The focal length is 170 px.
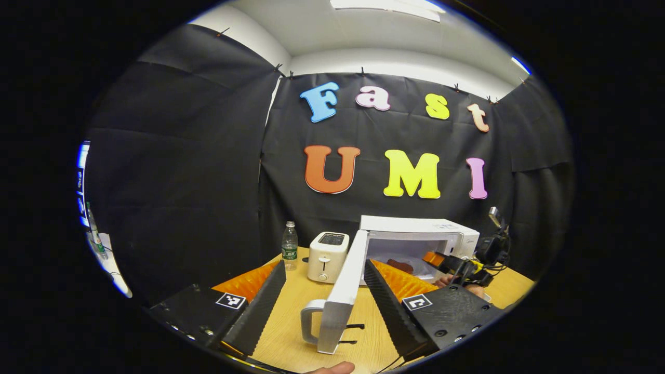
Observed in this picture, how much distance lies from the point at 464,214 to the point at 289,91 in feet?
4.77

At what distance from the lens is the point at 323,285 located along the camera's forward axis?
46.7 centimetres

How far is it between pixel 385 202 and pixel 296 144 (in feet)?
2.06

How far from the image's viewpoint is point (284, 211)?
0.92 meters

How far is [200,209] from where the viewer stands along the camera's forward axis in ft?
1.91

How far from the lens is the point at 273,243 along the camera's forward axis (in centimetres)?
91.9

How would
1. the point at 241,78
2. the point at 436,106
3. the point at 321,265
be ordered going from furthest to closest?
the point at 436,106
the point at 241,78
the point at 321,265

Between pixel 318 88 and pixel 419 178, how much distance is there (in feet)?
3.05

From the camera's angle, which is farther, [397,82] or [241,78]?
[397,82]

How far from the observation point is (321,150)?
90.7 cm

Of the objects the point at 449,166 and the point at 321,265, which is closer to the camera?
the point at 321,265

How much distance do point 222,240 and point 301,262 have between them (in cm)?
43.7

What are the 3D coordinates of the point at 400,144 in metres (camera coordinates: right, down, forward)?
(0.396, -0.293, 0.857)

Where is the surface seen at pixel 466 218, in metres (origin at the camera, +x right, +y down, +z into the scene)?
(0.798, 0.191, 0.726)

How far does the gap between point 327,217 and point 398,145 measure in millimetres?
606

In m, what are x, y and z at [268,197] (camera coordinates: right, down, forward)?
(-0.366, 0.048, 0.927)

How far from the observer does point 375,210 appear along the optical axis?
33.16 inches

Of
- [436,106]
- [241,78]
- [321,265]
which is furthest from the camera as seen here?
[436,106]

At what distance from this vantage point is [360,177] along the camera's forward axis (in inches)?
34.26

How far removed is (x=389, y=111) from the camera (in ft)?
2.89

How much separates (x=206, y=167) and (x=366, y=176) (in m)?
0.81

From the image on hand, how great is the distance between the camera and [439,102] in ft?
2.69

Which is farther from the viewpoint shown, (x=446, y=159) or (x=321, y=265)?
(x=446, y=159)
